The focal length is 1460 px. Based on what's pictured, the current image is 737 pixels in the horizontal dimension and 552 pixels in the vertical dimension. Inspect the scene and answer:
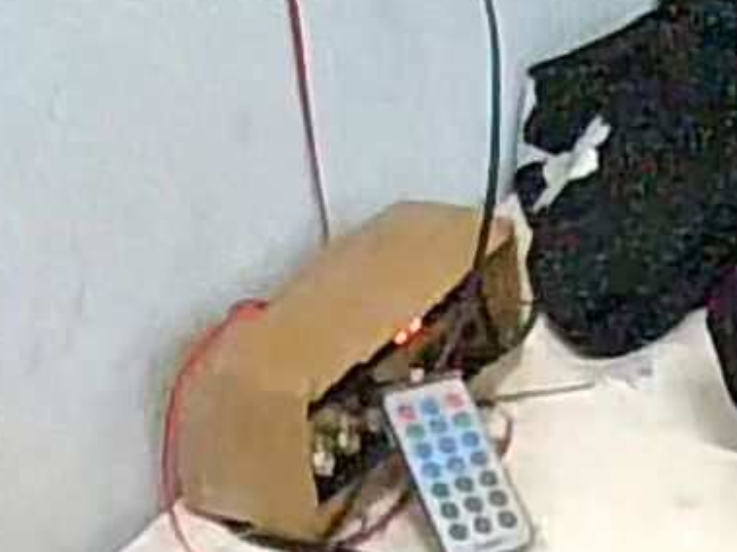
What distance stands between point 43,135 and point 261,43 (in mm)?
141

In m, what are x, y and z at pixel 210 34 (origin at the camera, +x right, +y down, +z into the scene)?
(-0.070, -0.108, 0.647)

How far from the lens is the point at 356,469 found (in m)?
0.631

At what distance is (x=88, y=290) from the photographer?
0.602m

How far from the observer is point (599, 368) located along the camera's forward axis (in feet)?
2.321

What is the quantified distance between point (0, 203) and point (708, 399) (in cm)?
32.5

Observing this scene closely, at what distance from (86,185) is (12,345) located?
0.239ft

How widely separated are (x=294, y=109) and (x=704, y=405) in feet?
0.781

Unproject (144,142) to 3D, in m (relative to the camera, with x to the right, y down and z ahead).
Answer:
(-0.095, -0.057, 0.623)

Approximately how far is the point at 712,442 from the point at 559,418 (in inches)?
2.87

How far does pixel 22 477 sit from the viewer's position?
579 mm

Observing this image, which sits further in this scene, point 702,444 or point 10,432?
point 702,444

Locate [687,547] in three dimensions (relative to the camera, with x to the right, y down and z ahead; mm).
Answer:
(126, 107, 580)

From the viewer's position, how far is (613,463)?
0.641 metres

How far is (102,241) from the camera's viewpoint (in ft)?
1.992

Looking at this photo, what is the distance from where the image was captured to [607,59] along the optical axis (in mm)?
899

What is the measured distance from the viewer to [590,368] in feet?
2.326

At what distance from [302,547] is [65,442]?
0.106m

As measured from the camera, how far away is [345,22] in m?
0.738
